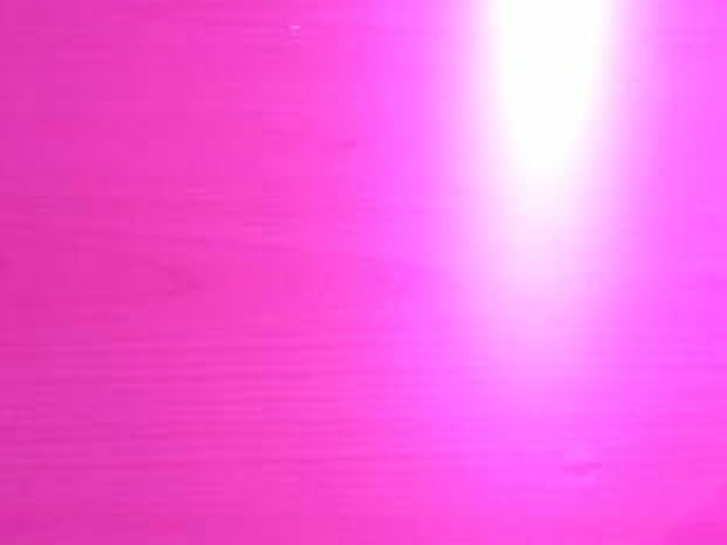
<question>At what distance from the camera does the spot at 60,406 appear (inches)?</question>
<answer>That's 11.7 in.</answer>
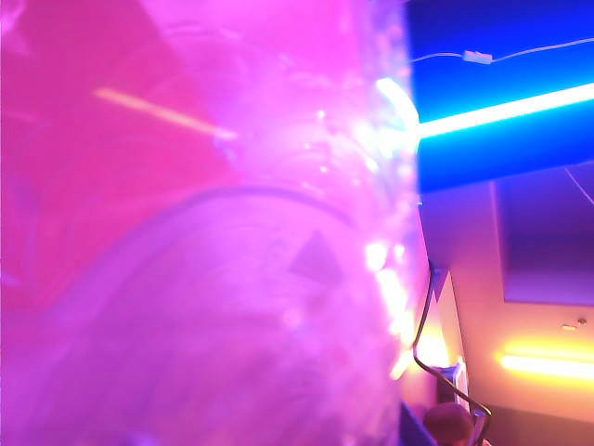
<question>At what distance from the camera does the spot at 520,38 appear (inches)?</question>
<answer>That's 36.9 in.</answer>
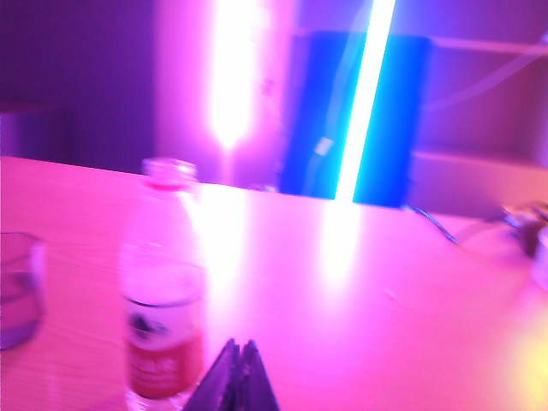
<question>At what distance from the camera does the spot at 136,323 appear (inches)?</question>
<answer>That's 11.6 in.</answer>
